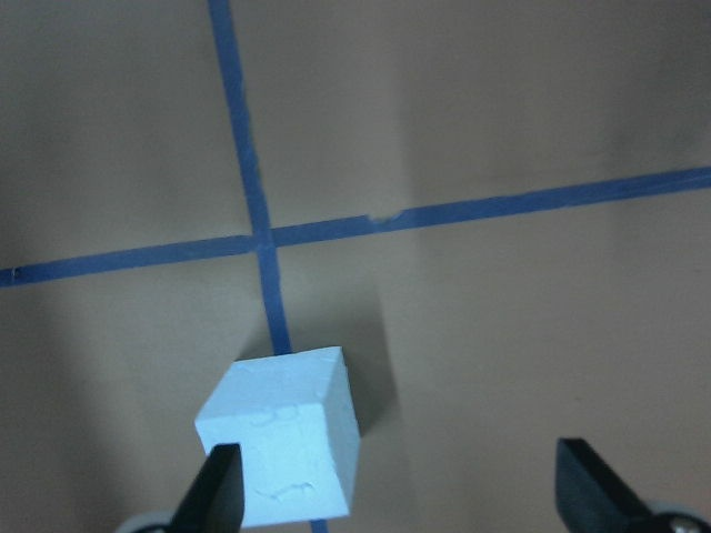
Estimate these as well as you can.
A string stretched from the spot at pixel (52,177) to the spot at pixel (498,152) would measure 21.8cm.
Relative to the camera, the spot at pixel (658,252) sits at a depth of 24.4cm.
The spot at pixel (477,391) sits 27.3cm from the camera.
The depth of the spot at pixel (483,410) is 27.6cm.
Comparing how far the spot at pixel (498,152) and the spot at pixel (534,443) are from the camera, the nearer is the spot at pixel (498,152).
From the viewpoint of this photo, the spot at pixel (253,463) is 22.5cm away.
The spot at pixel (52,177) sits 25.8cm from the camera.
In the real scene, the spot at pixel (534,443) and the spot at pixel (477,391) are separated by 4.5cm, point to point.
